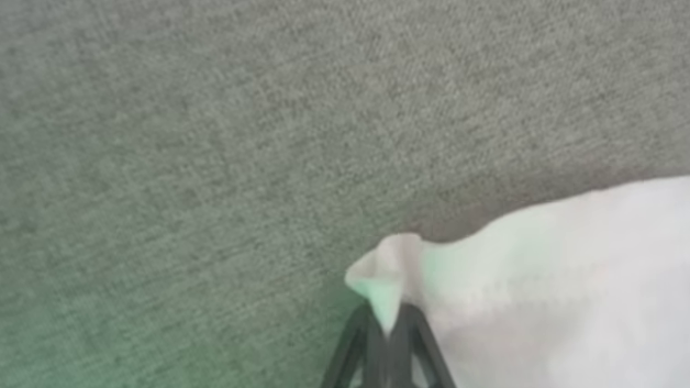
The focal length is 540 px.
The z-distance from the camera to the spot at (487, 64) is 0.114 m.
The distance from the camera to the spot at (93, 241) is 0.099 m.
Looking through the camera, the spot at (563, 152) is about 0.113 m away.
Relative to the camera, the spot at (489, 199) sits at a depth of 0.109 m.
